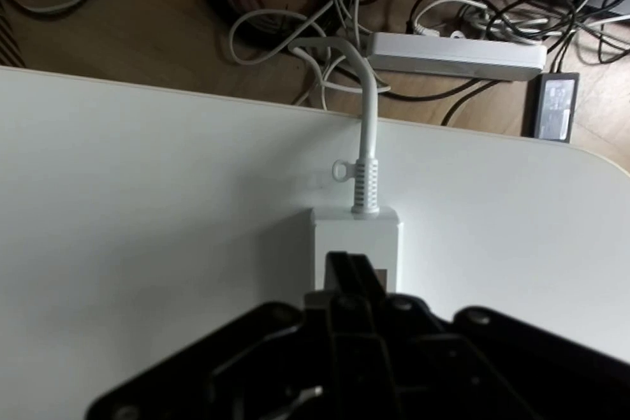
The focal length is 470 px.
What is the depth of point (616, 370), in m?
0.101
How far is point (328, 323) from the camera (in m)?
0.118
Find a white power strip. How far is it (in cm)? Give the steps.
Position in the image: (468, 58)
Edges: (368, 49), (544, 64)
Size in pixels = √((544 - 368)² + (64 - 49)²) = 177 px
Physical size ≈ 32.5 cm
Distance from the camera = focal length · physical size / size in pixels = 470 · 32.5 / 177 = 86.3 cm
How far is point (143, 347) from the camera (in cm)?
33.0
